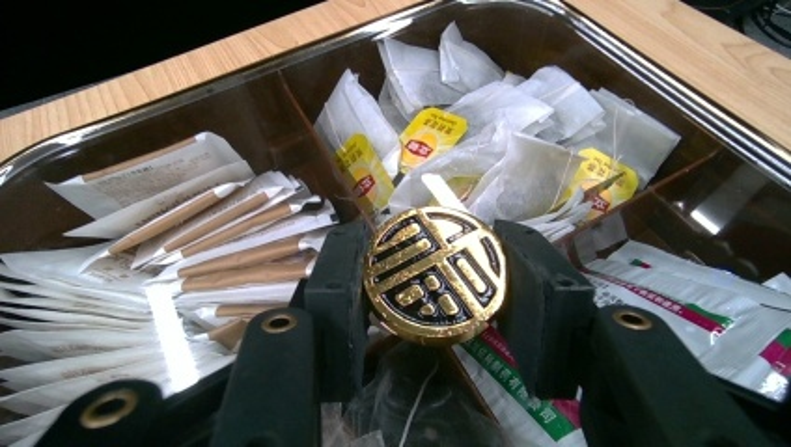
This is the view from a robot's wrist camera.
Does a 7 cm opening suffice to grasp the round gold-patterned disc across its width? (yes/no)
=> Yes
